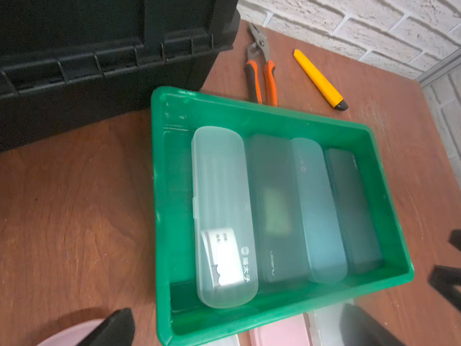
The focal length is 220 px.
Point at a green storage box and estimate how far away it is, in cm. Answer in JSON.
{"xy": [191, 324], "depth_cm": 21.2}
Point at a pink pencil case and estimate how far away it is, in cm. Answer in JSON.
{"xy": [280, 342], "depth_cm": 27.6}
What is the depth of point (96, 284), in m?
0.227
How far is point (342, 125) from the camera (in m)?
0.371
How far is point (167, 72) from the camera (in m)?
0.246
